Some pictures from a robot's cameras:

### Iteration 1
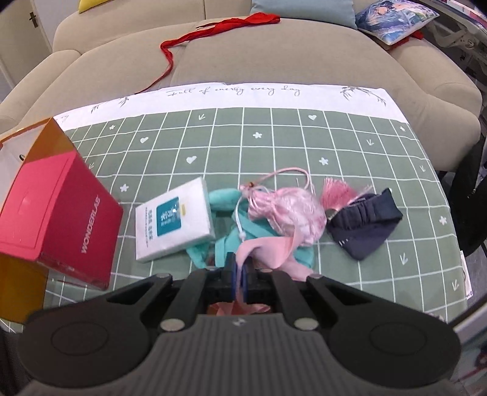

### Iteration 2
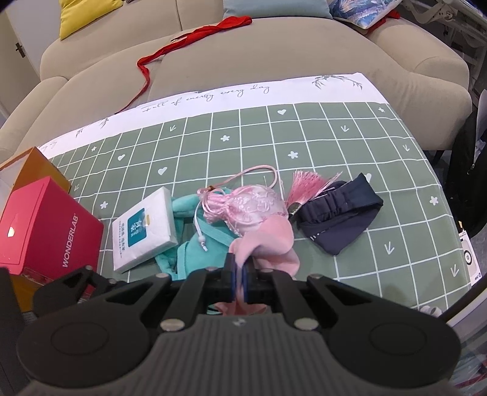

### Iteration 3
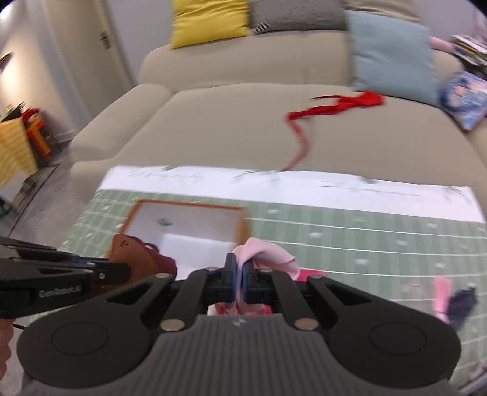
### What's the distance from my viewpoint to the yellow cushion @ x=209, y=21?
34.3 inches.

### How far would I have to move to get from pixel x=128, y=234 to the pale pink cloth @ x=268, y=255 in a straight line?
Close to 12.6 inches.

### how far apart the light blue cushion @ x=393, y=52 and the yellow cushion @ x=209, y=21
It's about 34.7 inches.

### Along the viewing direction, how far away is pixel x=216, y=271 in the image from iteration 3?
It's roughly 4.2 inches from the lens.

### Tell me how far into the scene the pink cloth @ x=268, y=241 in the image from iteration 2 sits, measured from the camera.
About 5.4 inches.

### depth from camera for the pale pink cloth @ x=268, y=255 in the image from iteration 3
Close to 5.5 inches.

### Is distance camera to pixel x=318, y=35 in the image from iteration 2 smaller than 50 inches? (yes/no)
yes

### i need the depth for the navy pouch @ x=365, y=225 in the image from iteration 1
Looks like 8.9 inches.

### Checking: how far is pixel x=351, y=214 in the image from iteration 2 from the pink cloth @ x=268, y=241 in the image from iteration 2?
Estimated: 5.2 inches.

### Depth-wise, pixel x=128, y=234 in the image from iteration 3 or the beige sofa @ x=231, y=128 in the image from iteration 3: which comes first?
That's pixel x=128, y=234 in the image from iteration 3.

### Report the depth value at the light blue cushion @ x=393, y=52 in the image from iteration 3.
24.9 inches.

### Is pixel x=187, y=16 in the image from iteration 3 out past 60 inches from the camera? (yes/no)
no

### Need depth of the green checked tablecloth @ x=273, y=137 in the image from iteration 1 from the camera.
That's 12.9 inches.

